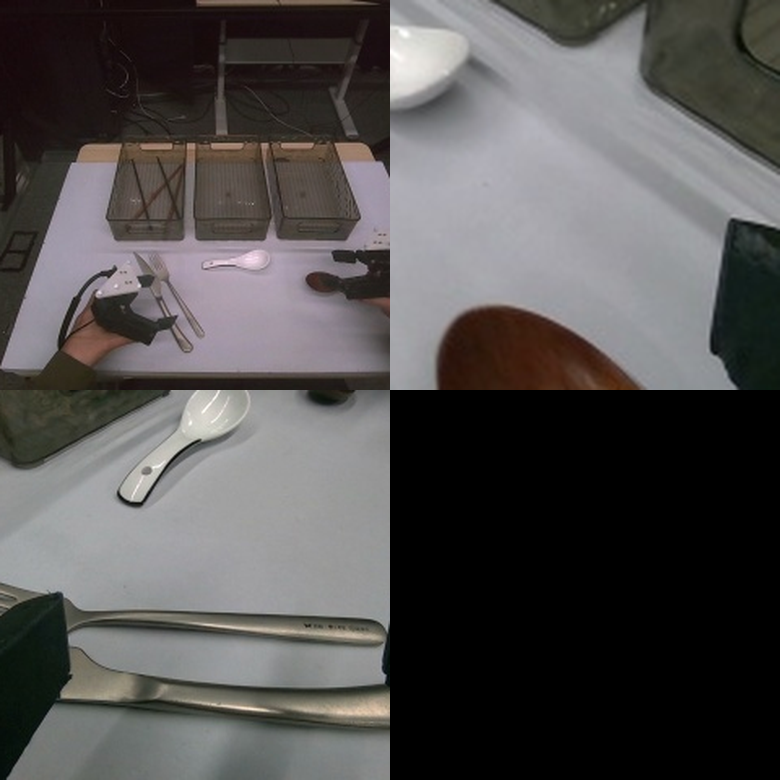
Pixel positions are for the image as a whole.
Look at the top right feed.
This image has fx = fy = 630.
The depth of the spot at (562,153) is 20.3 cm.
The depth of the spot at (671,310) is 17.0 cm.
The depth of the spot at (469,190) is 19.3 cm.
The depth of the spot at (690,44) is 19.3 cm.
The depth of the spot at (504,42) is 23.6 cm.
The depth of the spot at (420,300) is 16.9 cm.
